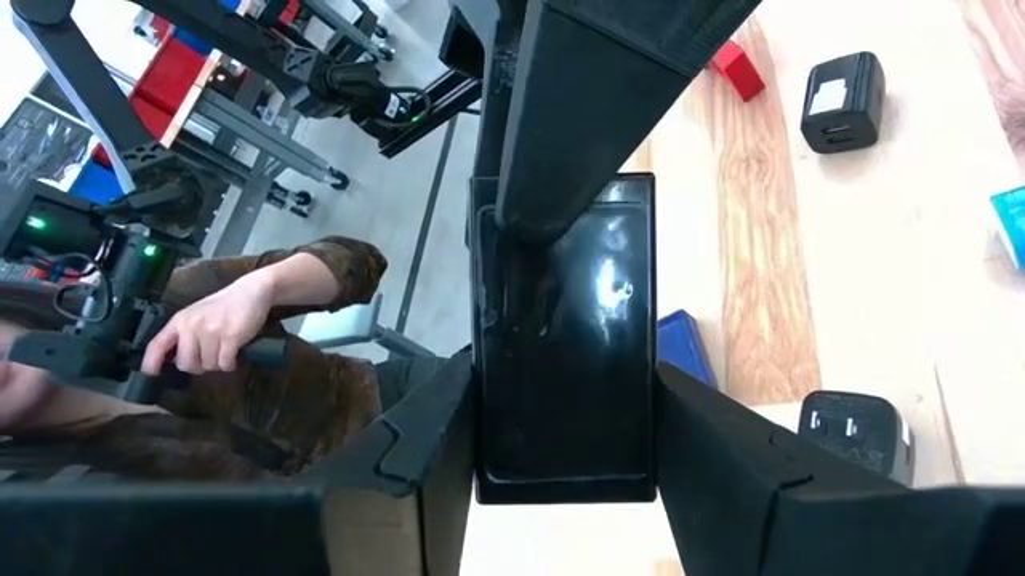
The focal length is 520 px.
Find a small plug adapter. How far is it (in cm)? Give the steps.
Pixel: (841, 117)
Opposite edges: (838, 151), (849, 54)
Span in pixels = √((849 - 838)² + (151 - 54)²) = 98 px
Physical span ≈ 4.9 cm
Distance from the camera = focal length × physical span / span in pixels = 520 × 4.9 / 98 = 26.0 cm
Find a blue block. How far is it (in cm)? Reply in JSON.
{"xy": [681, 349], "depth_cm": 28.4}
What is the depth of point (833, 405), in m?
0.202
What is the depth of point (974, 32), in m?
0.263
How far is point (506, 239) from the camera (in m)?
0.091
